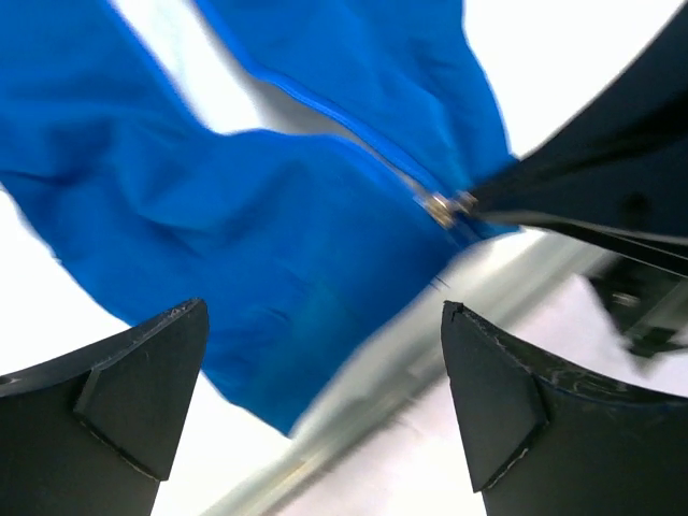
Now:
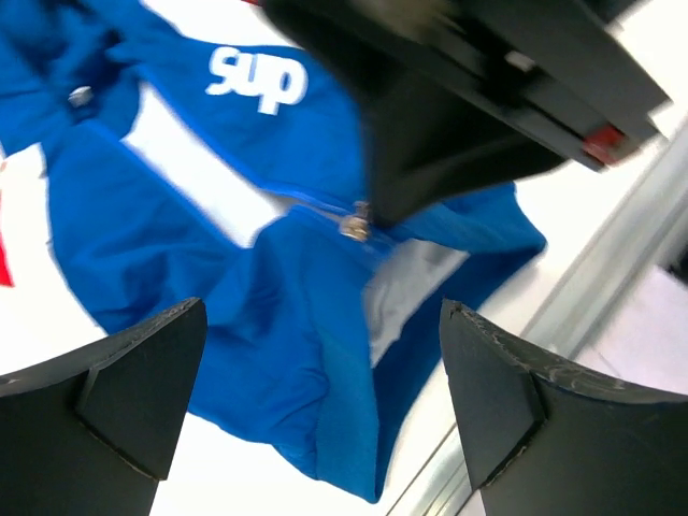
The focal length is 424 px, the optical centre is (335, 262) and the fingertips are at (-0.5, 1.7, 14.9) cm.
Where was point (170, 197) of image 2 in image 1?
[131, 48]
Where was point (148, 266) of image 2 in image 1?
[87, 131]
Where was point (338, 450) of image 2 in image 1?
[274, 390]
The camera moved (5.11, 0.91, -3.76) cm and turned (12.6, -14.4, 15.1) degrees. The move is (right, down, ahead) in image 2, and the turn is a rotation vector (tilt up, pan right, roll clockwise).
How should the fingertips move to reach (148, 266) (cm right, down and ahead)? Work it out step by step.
Same point in image 1: (87, 131)
Lens distortion: small
Corrected for the turn = (87, 131) rotated by (-12.6, 14.4, -15.1) degrees = (207, 282)
Shift in x = 207 - 148 = 59 px
Pixels from centre = 207 - 335 = -128 px
Depth = (focal length * move right - pixels from centre * move ahead) / shift = (424 * 5.11 - (-128) * (-3.76)) / 59 = (2166.64 - 481.28) / 59 = 1685.36 / 59 = 28.6 cm
Right of the camera = (x - centre x) * depth / focal length = (148 - 335) * 28.6 / 424 = -12.6 cm
Down from the camera = (y - centre y) * depth / focal length = (266 - 262) * 28.6 / 424 = 0.3 cm
From the fingertips = (right, down, depth) - fingertips = (-12.6, 0.3, 28.6) - (-0.5, 1.7, 14.9) = (-12.1, -1.4, 13.7) cm
Would closing now pinch that exact spot? no
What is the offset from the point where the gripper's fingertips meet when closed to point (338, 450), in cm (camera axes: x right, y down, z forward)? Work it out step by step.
Same point in image 1: (274, 390)
Lens distortion: small
Corrected for the turn = (274, 390) rotated by (-12.6, 14.4, -15.1) degrees = (432, 500)
Shift in x = 432 - 338 = 94 px
Pixels from centre = 432 - 335 = 97 px
Depth = (focal length * move right - pixels from centre * move ahead) / shift = (424 * 5.11 - 97 * (-3.76)) / 94 = (2166.64 - (-364.72)) / 94 = 2531.36 / 94 = 26.9 cm
Right of the camera ≈ 0.1 cm
Down from the camera ≈ 12.1 cm
From the fingertips = (right, down, depth) - fingertips = (0.1, 12.1, 26.9) - (-0.5, 1.7, 14.9) = (0.6, 10.4, 12.0) cm
Would closing now pinch that exact spot? no
